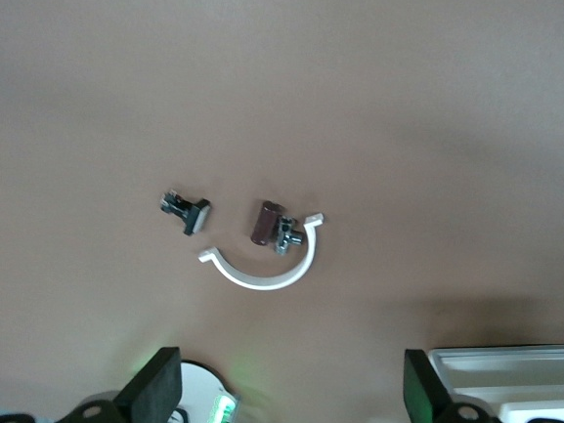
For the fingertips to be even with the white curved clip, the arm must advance 43.0 centimeters.
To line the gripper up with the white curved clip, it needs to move 7.2 centimeters left.
